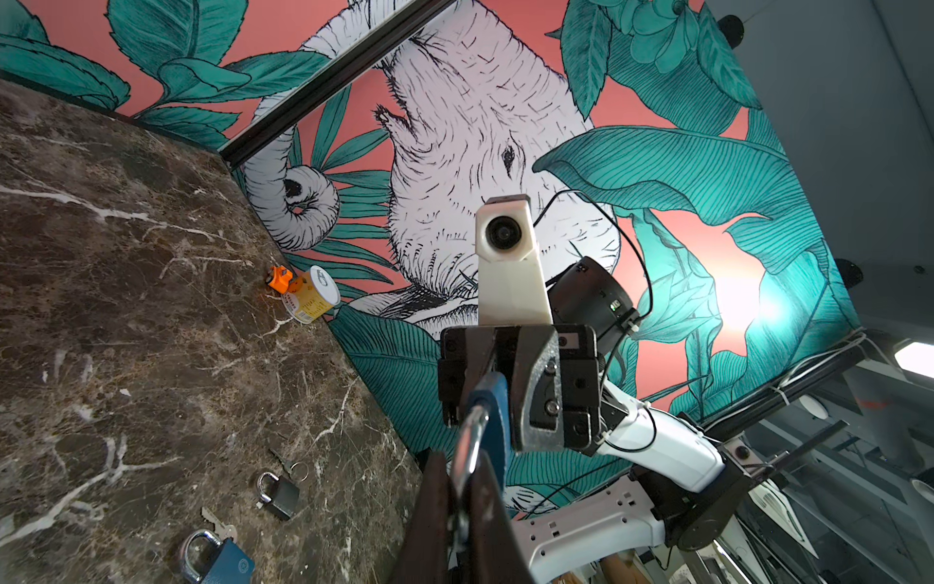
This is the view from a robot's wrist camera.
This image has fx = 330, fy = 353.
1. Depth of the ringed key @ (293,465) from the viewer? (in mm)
approx. 390 mm
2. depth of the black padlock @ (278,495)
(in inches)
approx. 13.5 in
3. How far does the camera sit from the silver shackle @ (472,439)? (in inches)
approx. 3.6 in
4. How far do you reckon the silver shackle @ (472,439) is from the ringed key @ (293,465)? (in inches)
approx. 15.6 in
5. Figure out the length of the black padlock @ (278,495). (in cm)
approx. 5.2 cm
